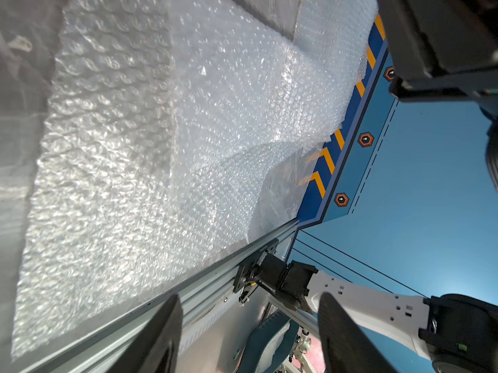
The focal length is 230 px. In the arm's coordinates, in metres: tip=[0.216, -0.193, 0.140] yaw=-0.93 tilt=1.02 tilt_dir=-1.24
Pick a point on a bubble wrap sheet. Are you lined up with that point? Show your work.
Bubble wrap sheet: at (188, 99)
Going straight down, the gripper lands at: (87, 186)
Offset right in the image ≈ 0.094 m
Offset up in the image ≈ 0.020 m
Image right, in the arm's axes = (cos(yaw), sin(yaw)) = (cos(-0.93), sin(-0.93)) = (0.598, -0.802)
Image up, in the arm's axes = (-sin(yaw), cos(yaw)) = (0.802, 0.598)
Move = offset right × image right + offset up × image up = 0.094 × (0.598, -0.802) + 0.020 × (0.802, 0.598) = (0.072, -0.063) m
Target = tip + move = (0.216, -0.193) + (0.072, -0.063) = (0.288, -0.256) m
Distance to move = √(0.072² + (-0.063)²) = 0.096 m
Lined up (within 0.02 m)? 0.096 ≥ 0.02, so no
